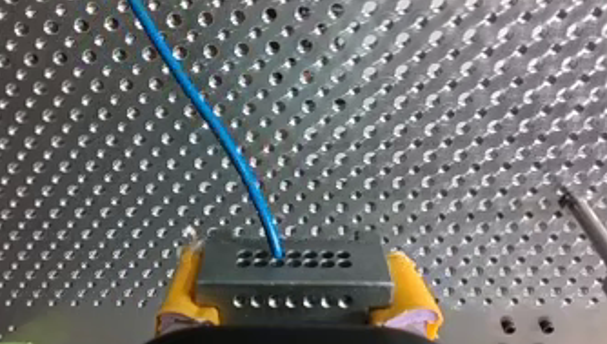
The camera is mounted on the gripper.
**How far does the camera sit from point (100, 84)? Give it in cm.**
Maybe 36.8 cm.

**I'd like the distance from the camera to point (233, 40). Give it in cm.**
It's about 34.5 cm away.

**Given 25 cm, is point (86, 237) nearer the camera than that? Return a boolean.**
false

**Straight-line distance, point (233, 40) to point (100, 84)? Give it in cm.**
Roughly 9.8 cm.

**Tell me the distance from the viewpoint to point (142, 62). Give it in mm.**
Close to 355 mm.

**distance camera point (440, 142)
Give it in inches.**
About 14.6 in from the camera.

